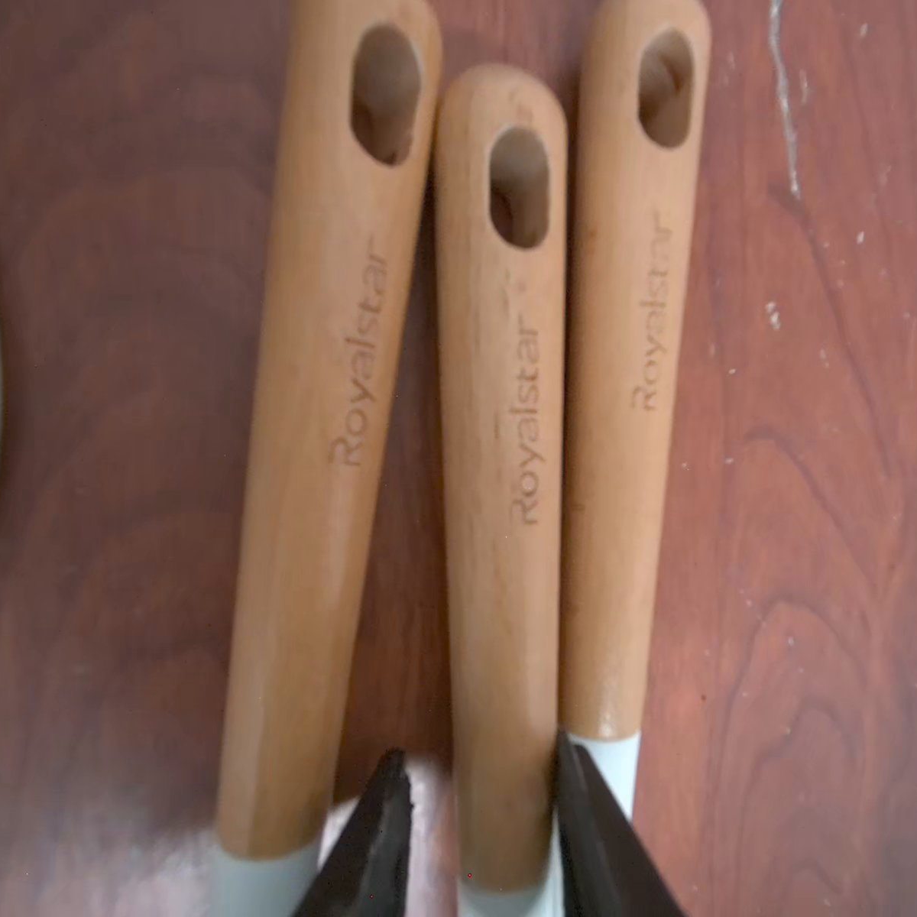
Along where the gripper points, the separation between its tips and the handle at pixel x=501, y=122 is 25 millimetres.
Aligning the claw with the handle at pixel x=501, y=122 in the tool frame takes 2 millimetres to the right and 97 millimetres up.
